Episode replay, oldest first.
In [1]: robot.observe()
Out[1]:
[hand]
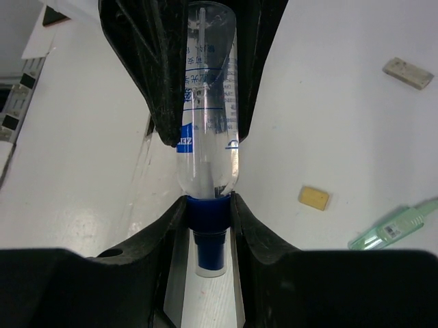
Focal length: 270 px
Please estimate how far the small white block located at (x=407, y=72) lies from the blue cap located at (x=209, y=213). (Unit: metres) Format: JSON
{"result_m": 0.362}
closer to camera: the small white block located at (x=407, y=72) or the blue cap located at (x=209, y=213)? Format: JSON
{"result": "blue cap"}
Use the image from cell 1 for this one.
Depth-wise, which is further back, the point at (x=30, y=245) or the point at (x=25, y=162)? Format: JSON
{"result": "point at (x=25, y=162)"}
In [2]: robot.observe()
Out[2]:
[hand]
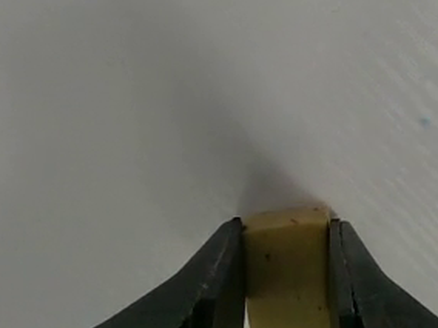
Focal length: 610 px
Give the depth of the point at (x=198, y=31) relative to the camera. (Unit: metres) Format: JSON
{"result_m": 0.143}
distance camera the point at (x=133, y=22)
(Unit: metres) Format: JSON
{"result_m": 0.146}
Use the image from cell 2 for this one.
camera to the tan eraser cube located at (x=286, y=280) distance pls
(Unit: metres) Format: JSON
{"result_m": 0.139}
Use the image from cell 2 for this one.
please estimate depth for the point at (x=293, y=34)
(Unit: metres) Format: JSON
{"result_m": 0.139}
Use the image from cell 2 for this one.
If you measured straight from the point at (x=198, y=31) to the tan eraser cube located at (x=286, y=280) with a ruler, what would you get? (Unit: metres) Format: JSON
{"result_m": 0.061}
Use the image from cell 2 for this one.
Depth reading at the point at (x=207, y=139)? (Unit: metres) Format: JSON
{"result_m": 0.150}
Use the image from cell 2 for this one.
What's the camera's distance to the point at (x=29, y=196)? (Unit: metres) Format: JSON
{"result_m": 0.164}
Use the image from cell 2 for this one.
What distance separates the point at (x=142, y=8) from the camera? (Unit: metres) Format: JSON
{"result_m": 0.145}
